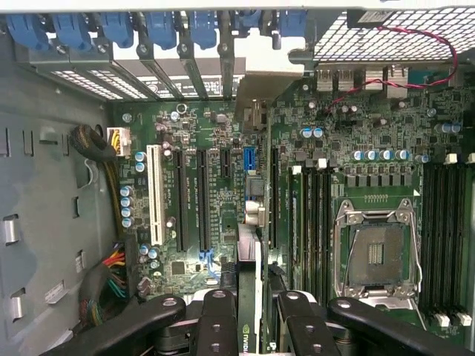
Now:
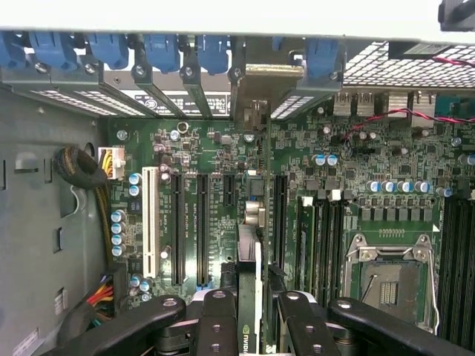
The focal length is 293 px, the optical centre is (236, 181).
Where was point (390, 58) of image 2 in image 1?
[349, 27]
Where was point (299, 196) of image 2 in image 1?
[290, 167]
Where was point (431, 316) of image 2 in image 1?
[415, 274]
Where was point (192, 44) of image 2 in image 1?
[186, 25]
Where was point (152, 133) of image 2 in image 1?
[154, 115]
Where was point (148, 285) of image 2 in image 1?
[155, 253]
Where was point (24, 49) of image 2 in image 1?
[48, 34]
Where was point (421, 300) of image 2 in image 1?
[405, 259]
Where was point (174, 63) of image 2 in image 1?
[172, 40]
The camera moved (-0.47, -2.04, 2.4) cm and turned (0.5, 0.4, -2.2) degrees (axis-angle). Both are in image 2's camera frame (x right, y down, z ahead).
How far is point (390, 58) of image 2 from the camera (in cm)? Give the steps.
Same point in image 1: (349, 27)
Lens distortion: small
With the camera's turn undone = (349, 27) rotated by (-0.5, -0.4, 2.2) degrees = (352, 35)
Parallax in x = 352 - 390 = -38 px
Pixels from centre = 352 - 236 = 116 px
Depth = (focal length * move right - pixels from centre * move ahead) / parallax = (293 * (-0.47) - 116 * 2.4) / (-38) = (-137.71 - 278.4) / (-38) = -416.11 / (-38) = 11.0 cm
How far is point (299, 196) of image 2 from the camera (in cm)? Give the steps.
Same point in image 1: (290, 167)
Lens distortion: small
With the camera's turn undone = (290, 167) rotated by (-0.5, -0.4, 2.2) degrees = (288, 172)
Parallax in y = 172 - 196 = -24 px
Pixels from centre = 172 - 181 = -9 px
Depth = (focal length * move down - pixels from centre * move ahead) / parallax = (293 * (-2.04) - (-9) * 2.4) / (-24) = (-597.72 - (-21.6)) / (-24) = -576.12 / (-24) = 24.0 cm
